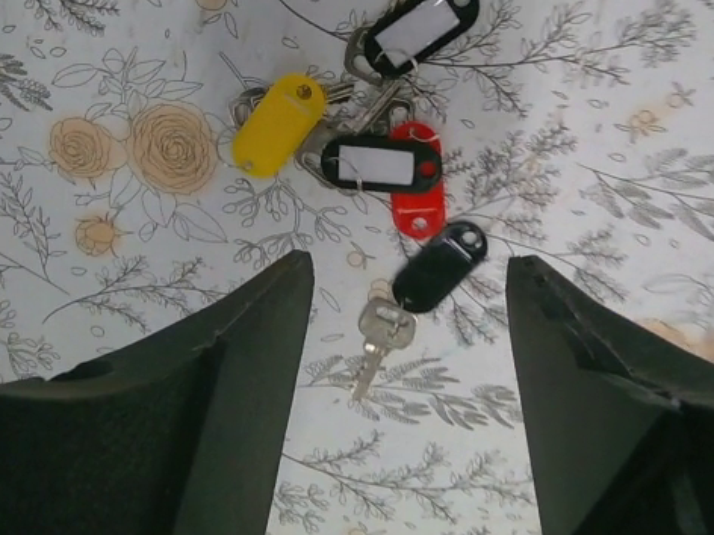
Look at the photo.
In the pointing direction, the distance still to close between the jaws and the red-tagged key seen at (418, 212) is 69 millimetres.
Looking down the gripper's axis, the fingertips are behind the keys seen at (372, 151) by 81 millimetres.
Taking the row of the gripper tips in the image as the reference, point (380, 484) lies below it.
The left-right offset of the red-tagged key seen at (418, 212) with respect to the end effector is 3 millimetres to the right.
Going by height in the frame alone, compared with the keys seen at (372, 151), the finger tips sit lower.
